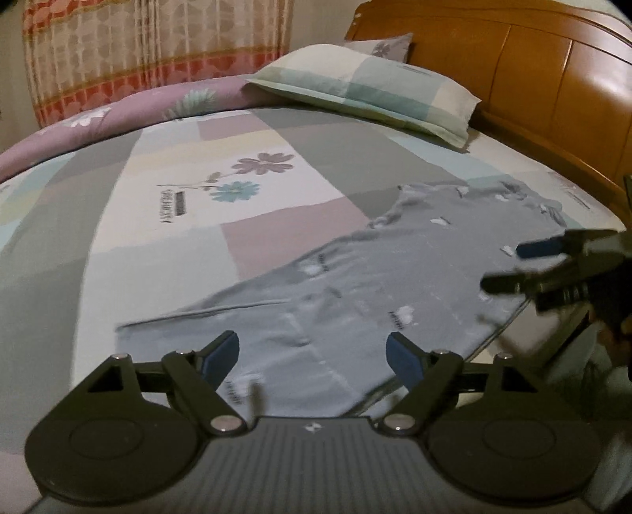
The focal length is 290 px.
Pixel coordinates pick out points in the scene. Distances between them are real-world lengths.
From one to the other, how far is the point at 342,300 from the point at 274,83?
0.825 meters

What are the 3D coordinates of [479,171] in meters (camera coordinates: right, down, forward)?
(0.343, -0.195, 0.512)

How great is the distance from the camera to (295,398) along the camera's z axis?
0.167m

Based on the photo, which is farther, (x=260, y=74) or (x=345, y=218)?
(x=260, y=74)

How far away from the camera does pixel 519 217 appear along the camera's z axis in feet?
1.246

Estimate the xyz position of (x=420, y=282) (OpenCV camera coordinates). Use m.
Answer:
(0.101, 0.015, 0.263)

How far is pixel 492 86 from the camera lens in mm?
739

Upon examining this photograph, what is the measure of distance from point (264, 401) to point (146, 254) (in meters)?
0.219

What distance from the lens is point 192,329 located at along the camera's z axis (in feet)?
0.678

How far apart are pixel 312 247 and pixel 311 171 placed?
20.0 cm

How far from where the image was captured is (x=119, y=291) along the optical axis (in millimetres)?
244

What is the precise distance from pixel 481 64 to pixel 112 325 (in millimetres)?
1233

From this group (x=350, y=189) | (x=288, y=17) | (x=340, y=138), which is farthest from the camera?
(x=288, y=17)

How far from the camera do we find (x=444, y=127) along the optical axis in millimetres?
598

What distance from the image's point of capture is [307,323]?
21.0 cm

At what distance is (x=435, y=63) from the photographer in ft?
3.050

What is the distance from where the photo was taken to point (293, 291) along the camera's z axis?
24.3cm

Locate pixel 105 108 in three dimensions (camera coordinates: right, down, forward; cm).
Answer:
(-70.9, -54.1, 70.5)

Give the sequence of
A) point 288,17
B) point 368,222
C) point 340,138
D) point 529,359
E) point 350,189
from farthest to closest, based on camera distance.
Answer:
point 288,17 > point 340,138 > point 350,189 > point 368,222 > point 529,359

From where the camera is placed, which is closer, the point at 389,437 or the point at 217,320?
the point at 389,437

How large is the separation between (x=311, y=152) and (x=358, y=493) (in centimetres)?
54.6

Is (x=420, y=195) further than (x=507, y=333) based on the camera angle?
Yes

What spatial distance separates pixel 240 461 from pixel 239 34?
2672 mm
